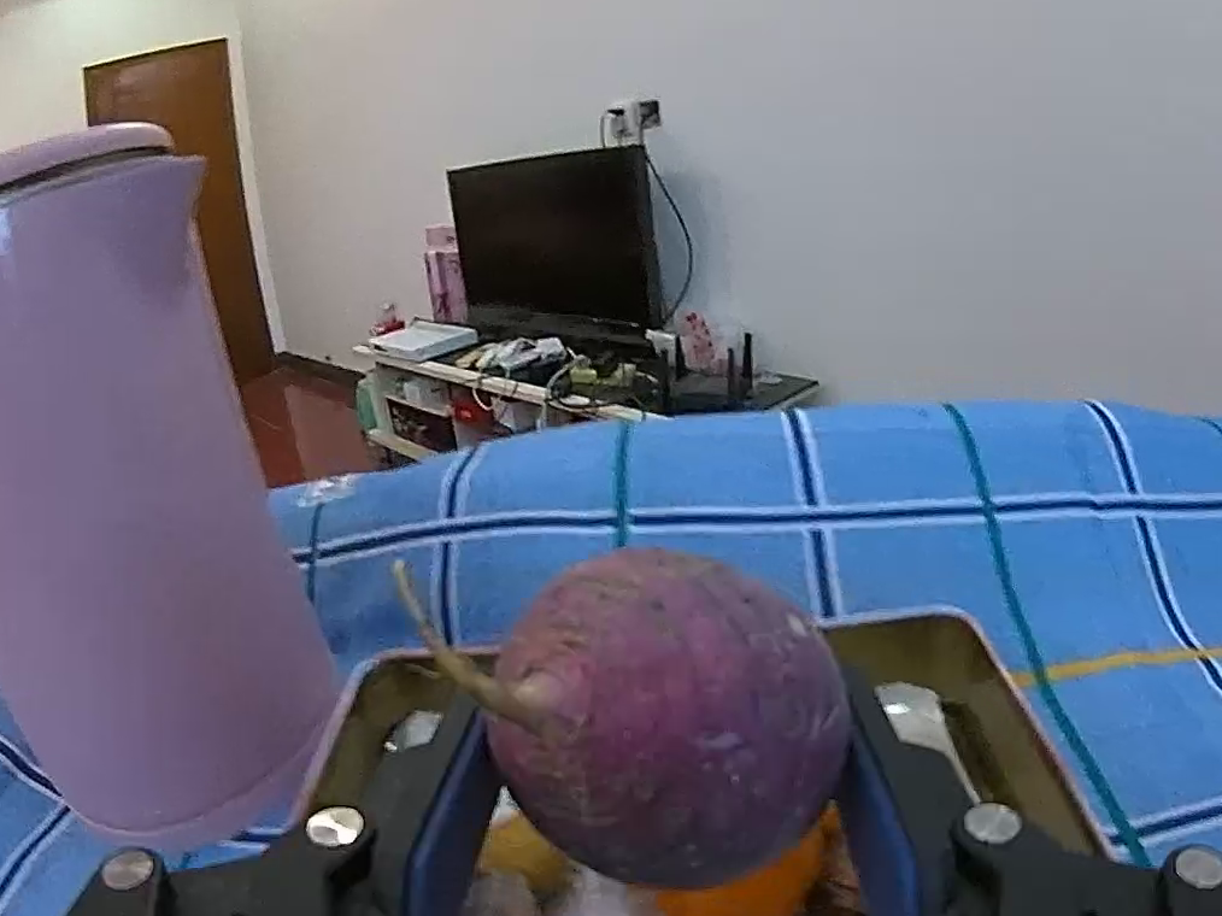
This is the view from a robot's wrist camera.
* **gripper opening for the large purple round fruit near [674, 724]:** 45 mm
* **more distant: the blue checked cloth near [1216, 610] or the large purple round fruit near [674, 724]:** the blue checked cloth
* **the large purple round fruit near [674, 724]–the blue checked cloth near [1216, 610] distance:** 304 mm
